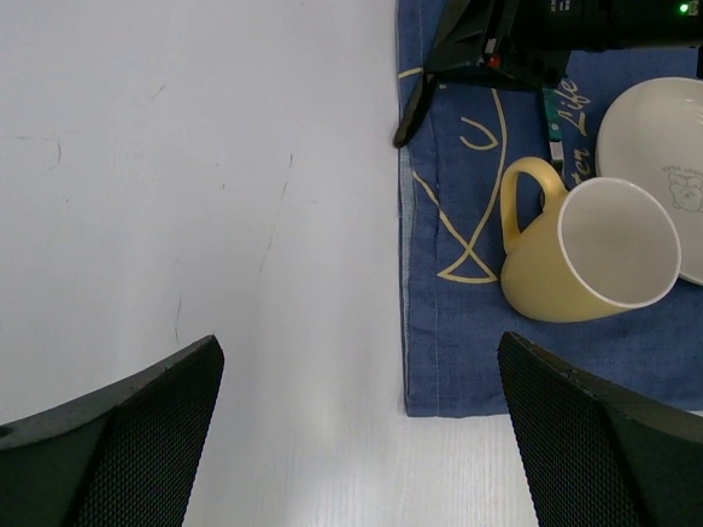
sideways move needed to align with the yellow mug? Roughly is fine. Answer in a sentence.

The lateral shift required before the jaws line up with the yellow mug is 164 millimeters to the right.

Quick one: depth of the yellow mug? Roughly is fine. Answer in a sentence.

From where the picture was taken, the yellow mug is about 322 millimeters away.

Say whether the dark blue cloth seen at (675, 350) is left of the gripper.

no

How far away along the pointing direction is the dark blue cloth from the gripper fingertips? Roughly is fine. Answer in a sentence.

For the fingertips to be even with the dark blue cloth, the arm must advance 109 millimeters.

